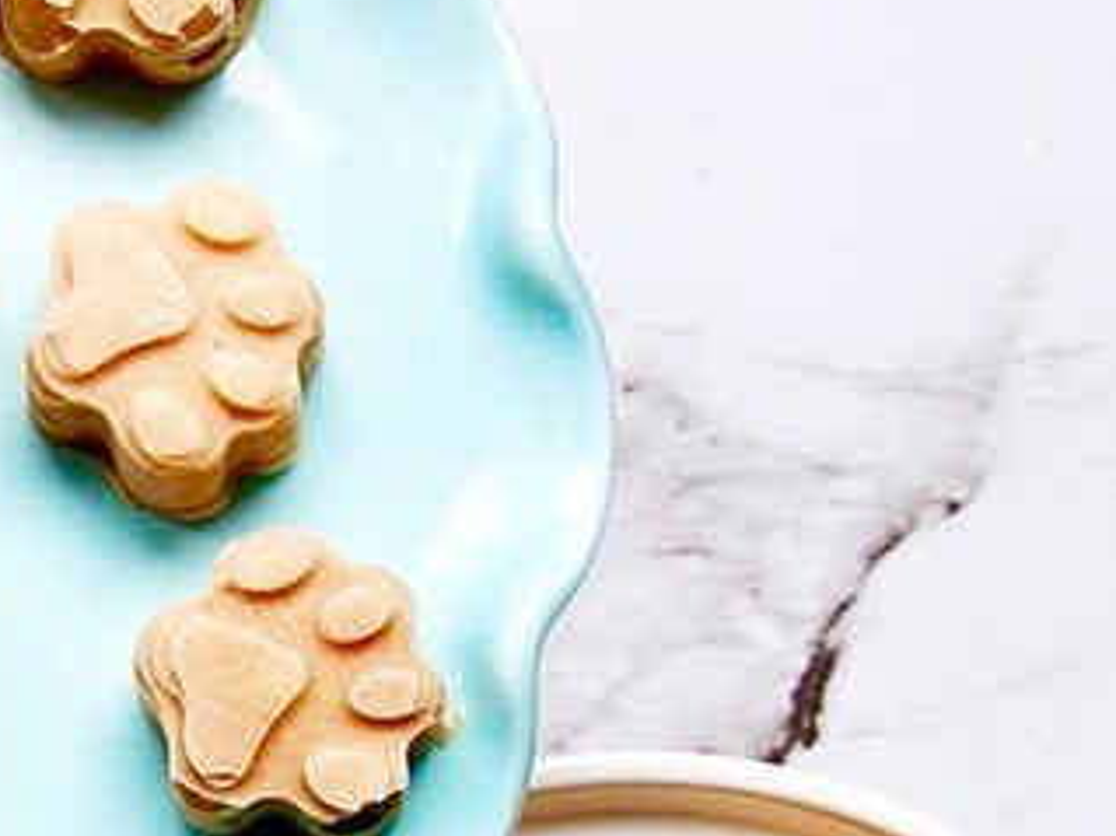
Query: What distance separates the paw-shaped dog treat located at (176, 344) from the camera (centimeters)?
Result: 70.5 cm
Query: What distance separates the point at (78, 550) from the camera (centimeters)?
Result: 73.2 cm
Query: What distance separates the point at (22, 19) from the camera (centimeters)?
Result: 72.9 cm
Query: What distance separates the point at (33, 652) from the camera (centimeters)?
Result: 72.7 cm
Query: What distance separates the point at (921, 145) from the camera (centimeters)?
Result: 92.8 cm
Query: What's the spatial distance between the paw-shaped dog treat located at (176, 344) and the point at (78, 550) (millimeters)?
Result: 40 mm
